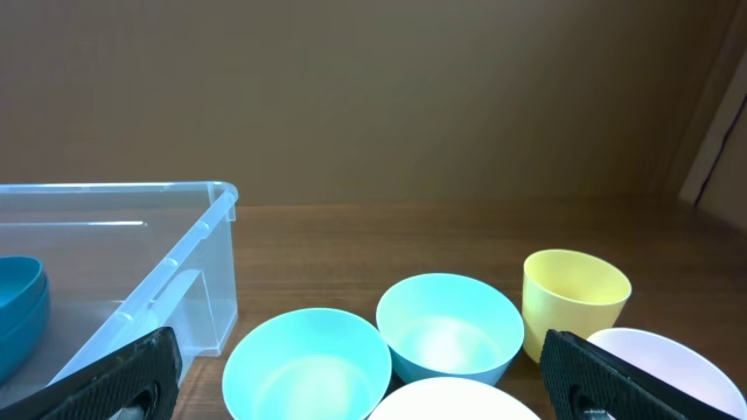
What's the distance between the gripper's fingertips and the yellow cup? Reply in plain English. The yellow cup lies roughly 30.8 centimetres from the fingertips.
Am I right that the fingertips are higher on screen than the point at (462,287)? No.
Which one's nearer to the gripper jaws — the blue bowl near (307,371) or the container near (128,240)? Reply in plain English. Looking at the blue bowl near (307,371) and the container near (128,240), the one closer to the robot's fingers is the blue bowl.
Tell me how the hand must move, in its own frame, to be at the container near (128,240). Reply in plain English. Using the gripper's own axes, the move from the fingertips to the container near (128,240) is 23.1 centimetres left, 10.5 centimetres down and 23.8 centimetres forward.
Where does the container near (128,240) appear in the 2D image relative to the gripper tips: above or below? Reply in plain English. In the 2D image, the container near (128,240) is above the gripper tips.
